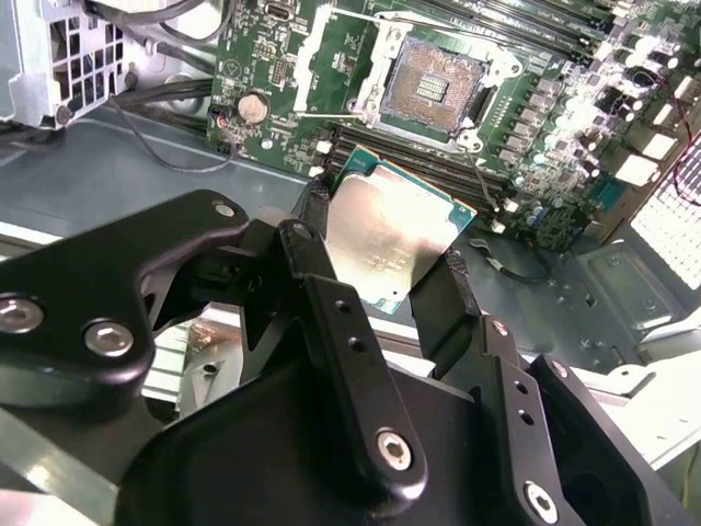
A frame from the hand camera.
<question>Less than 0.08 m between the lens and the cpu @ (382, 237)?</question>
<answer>no</answer>
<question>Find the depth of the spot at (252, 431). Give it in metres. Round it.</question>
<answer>about 0.06 m</answer>
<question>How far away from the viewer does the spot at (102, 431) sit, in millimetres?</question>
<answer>about 61 mm</answer>
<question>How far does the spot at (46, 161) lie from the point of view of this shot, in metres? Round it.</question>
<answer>about 0.26 m</answer>
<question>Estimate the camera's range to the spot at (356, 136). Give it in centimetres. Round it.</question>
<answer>about 31 cm</answer>
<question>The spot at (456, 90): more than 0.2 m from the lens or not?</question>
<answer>yes</answer>
